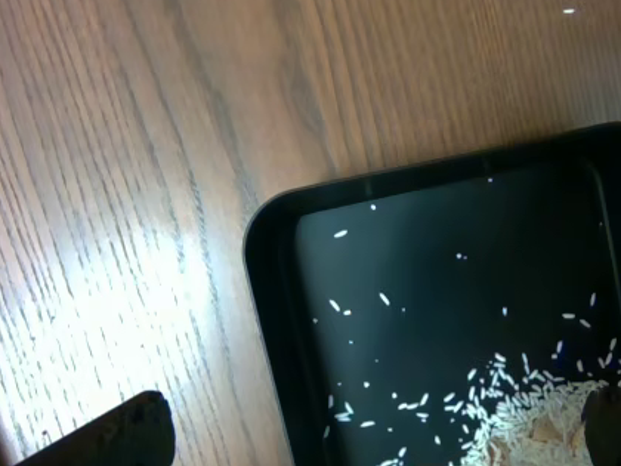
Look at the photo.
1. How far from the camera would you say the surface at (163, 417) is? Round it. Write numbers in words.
ten centimetres
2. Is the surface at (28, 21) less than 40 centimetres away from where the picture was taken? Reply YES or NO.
YES
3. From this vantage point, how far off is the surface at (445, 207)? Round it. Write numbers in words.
twenty-three centimetres
